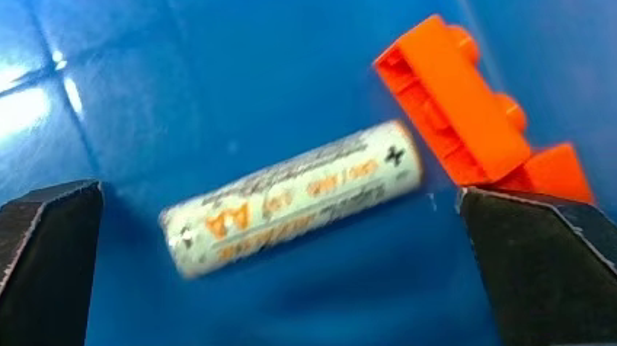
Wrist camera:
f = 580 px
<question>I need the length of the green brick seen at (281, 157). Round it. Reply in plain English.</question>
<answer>I can't see the green brick here.</answer>
